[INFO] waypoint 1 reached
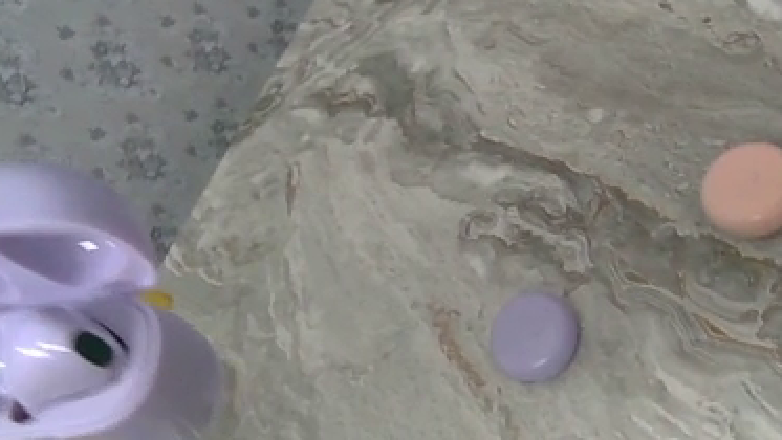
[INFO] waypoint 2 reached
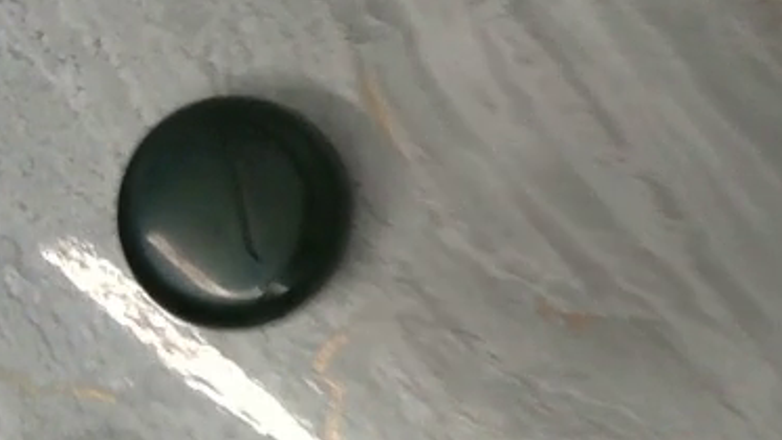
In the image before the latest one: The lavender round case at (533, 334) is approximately 1.9 inches in width.
